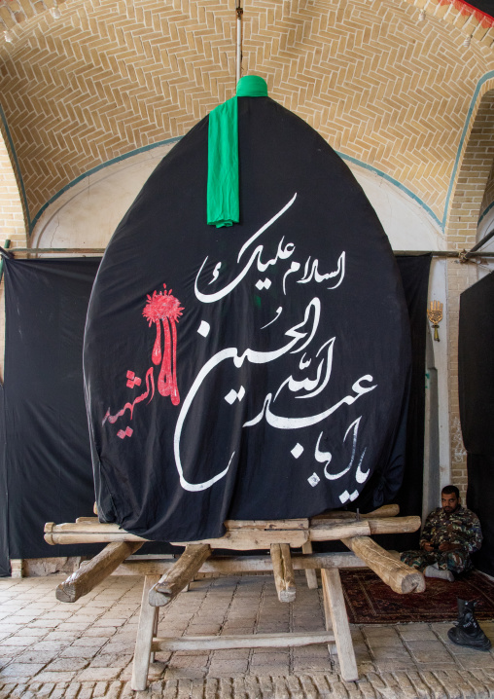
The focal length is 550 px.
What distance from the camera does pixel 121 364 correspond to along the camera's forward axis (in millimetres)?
2707

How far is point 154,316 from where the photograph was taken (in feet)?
9.13

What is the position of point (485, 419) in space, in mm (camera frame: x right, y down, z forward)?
(1974, 575, 4586)

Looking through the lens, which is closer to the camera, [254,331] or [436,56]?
[254,331]

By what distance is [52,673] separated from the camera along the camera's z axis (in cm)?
309

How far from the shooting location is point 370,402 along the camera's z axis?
271 centimetres

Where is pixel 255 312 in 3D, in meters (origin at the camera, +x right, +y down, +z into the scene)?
(0.04, -0.19, 2.82)

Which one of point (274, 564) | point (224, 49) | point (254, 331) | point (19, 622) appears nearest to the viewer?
point (274, 564)

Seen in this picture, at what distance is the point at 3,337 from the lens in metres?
5.24

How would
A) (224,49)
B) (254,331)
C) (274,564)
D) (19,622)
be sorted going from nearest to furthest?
(274,564) < (254,331) < (19,622) < (224,49)

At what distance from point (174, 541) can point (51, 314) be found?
124 inches

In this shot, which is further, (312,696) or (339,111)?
(339,111)

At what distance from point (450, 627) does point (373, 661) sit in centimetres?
80

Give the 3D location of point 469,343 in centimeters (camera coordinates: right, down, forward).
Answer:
(201, -6, 502)

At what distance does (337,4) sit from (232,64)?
3.33 feet

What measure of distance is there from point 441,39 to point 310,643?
438 cm

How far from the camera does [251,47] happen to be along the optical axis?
480 centimetres

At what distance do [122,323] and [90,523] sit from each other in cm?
98

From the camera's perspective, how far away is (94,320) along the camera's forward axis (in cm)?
273

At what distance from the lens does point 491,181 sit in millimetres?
5398

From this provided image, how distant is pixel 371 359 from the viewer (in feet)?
9.01

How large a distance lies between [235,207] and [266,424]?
44.9 inches

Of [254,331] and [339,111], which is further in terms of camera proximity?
[339,111]
